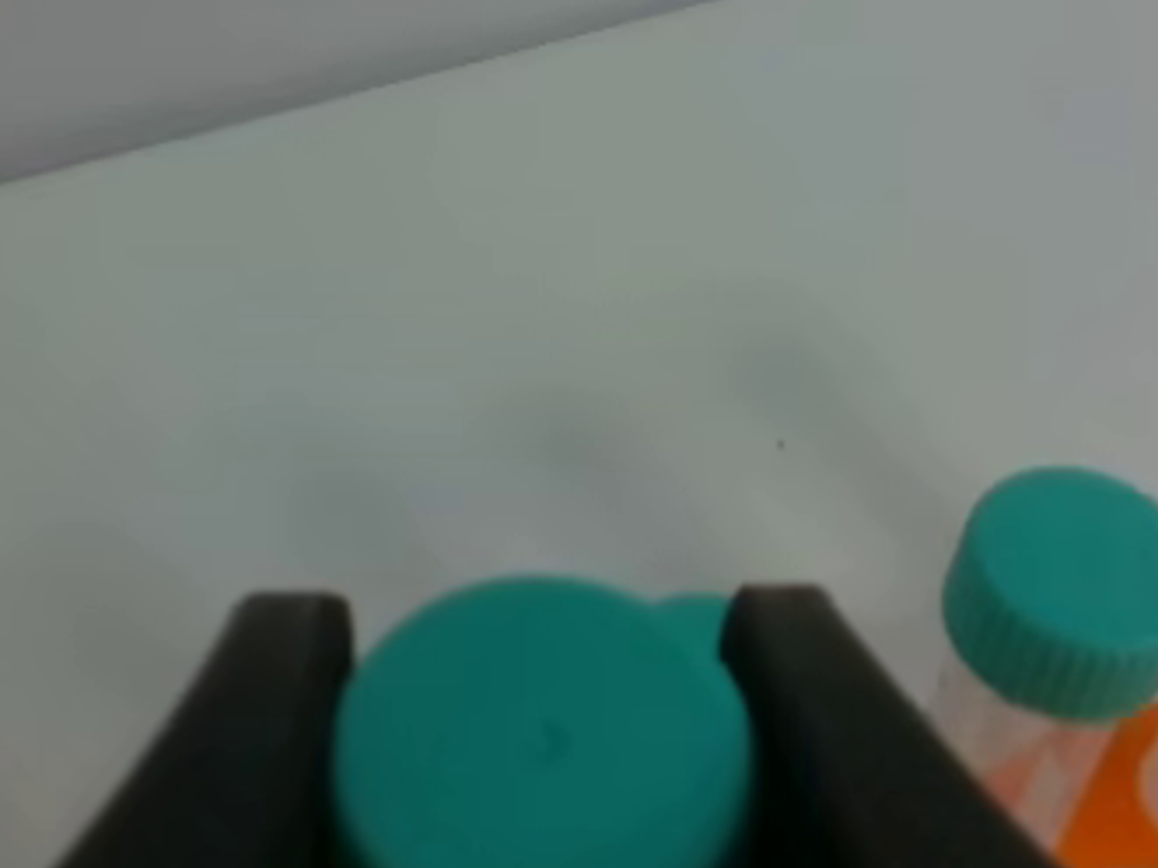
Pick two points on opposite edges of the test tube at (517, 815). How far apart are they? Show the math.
True size ≈ 1.9 cm
Endpoints: (337, 815), (750, 815)
Apparent size = 750 - 337 = 413 px
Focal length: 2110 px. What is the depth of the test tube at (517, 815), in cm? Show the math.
Distance = focal length · true size / apparent size = 2110 · 1.9 / 413 = 9.7 cm
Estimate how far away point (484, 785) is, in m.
0.098
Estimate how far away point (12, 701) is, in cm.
31.6
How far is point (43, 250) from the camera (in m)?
0.379
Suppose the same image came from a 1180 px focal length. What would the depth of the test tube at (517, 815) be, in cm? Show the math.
Distance = focal length · true size / apparent size = 1180 · 1.9 / 413 = 5.4 cm
